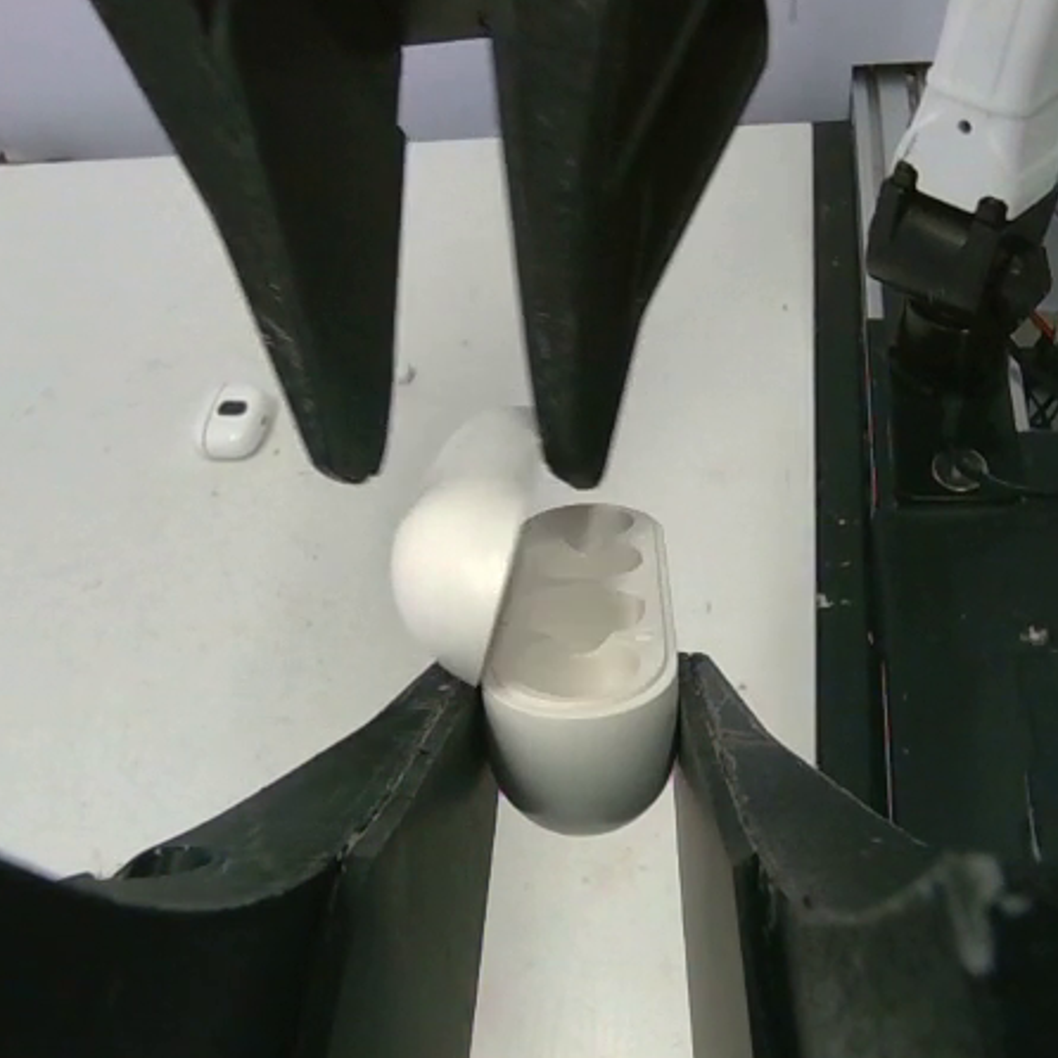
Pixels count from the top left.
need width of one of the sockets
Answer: roughly 0.9 inches
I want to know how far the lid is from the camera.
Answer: Roughly 4.8 inches from the viewpoint.
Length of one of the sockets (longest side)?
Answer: Roughly 1.7 inches.
